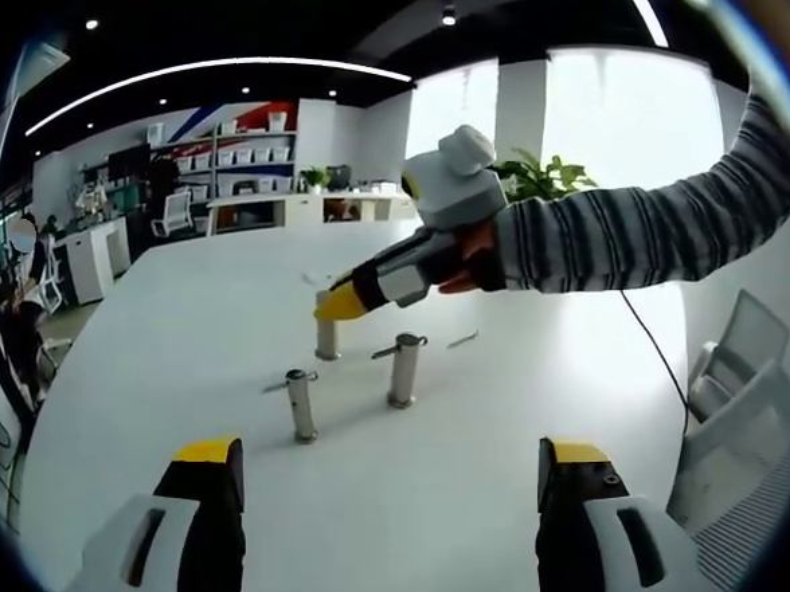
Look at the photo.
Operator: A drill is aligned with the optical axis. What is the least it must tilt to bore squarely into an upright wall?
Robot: 23 degrees.
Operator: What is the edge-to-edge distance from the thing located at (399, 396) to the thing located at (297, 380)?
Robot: 7.1 centimetres.
